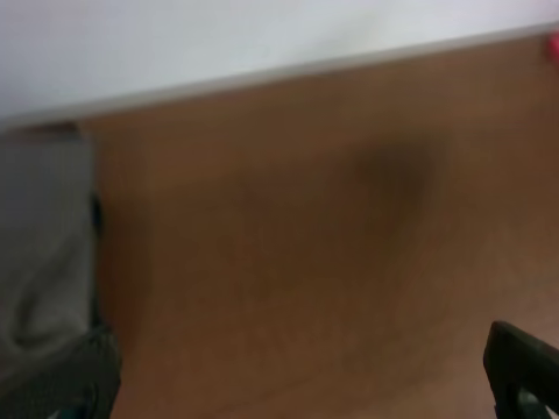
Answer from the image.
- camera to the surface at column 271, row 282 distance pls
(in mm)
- 390 mm
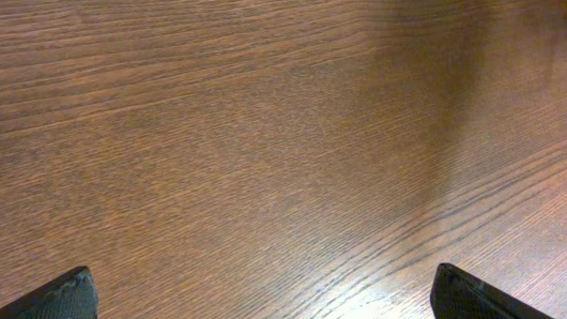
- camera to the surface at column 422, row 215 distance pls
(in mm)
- 270 mm
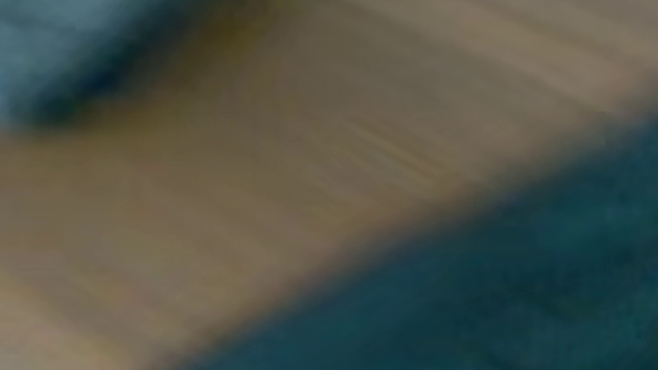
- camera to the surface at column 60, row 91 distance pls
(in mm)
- 490 mm
